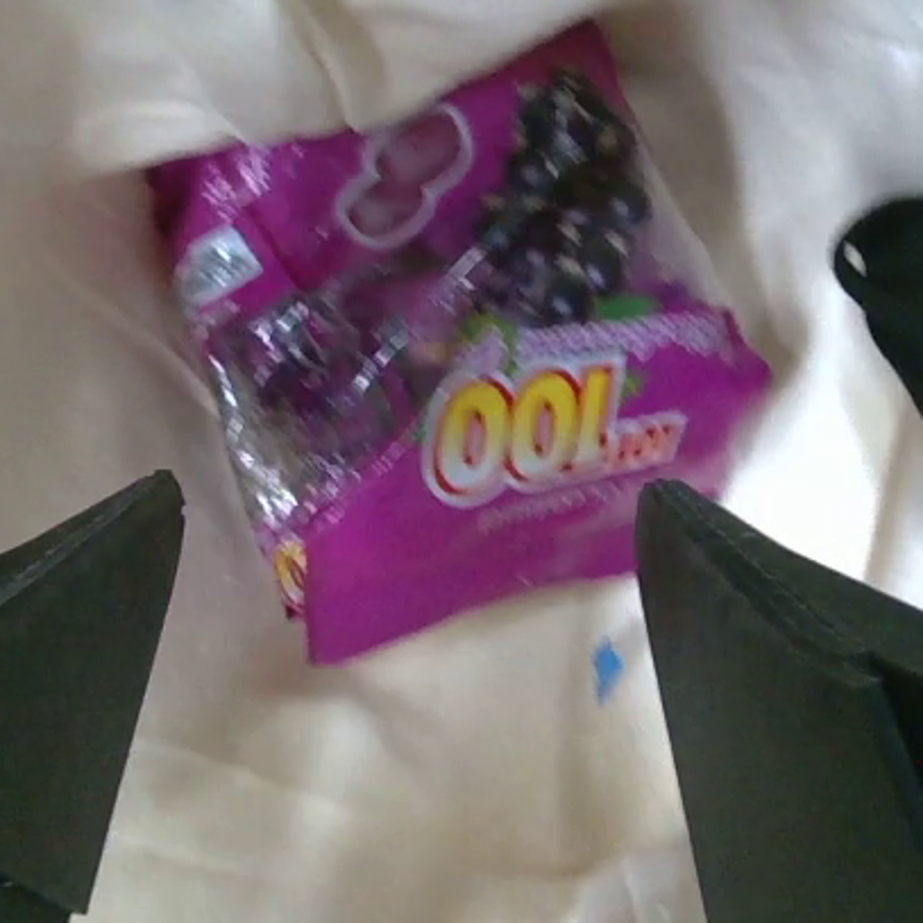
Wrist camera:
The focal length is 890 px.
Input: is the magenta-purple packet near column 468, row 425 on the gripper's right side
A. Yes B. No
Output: A.
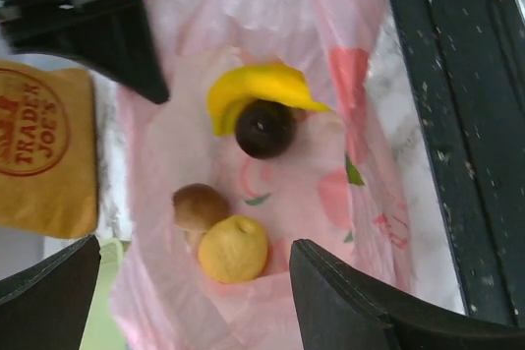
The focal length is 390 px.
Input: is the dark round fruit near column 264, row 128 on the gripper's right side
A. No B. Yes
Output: B.
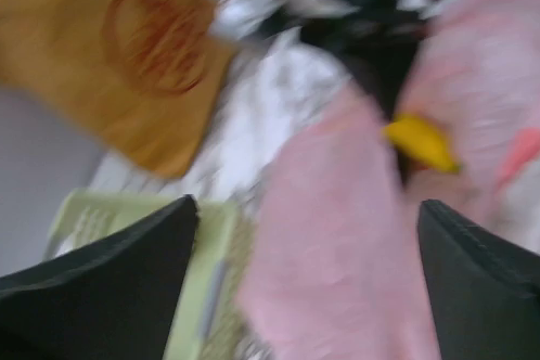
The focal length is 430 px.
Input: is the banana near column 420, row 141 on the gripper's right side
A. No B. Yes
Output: B.
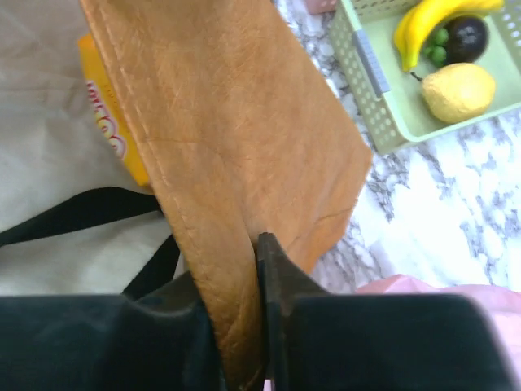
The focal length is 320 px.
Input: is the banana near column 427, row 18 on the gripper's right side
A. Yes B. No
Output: A.
